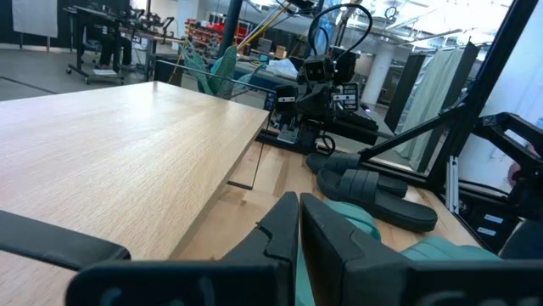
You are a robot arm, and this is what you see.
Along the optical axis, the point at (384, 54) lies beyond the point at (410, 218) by 126 inches.
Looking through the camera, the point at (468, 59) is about 111 inches away.
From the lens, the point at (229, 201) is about 16 inches away.
